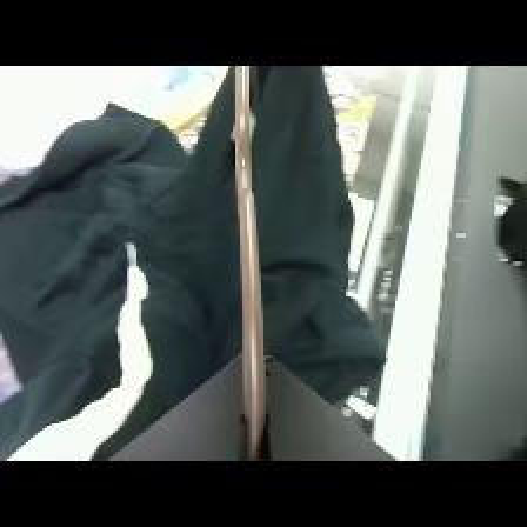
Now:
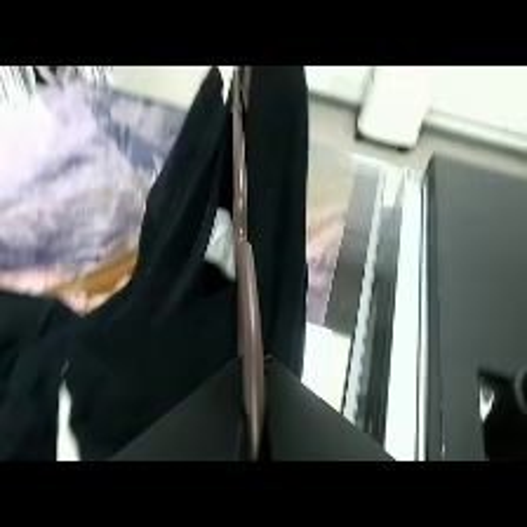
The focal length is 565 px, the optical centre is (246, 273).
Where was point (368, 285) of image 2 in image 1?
[402, 113]
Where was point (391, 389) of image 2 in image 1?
[418, 198]
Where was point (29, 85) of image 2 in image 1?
out of view
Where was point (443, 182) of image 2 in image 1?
out of view
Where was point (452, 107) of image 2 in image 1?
out of view
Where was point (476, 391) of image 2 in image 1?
[493, 198]
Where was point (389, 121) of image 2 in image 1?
out of view
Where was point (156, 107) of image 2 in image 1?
out of view
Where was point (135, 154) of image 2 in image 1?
out of view
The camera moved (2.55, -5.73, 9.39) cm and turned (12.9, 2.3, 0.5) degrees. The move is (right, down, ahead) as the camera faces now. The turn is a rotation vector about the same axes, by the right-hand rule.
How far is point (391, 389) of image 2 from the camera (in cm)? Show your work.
Same point in image 1: (418, 198)
Lens distortion: small
Corrected for the turn = (418, 198) rotated by (-12.9, -2.3, -0.5) degrees = (393, 325)
Parallax in y = 325 − 389 = -64 px
Pixels from centre = 325 − 273 = 52 px
Depth = (focal length × move down − pixels from centre × move ahead) ÷ parallax = (565 × (-5.73) − 52 × 9.39) ÷ (-64) = (-3237.45 − 488.28) ÷ (-64) = -3725.73 ÷ (-64) = 58.2 cm
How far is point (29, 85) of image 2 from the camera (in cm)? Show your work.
Same point in image 1: out of view, so can't triangulate
Estimated depth ≈ 87.7 cm
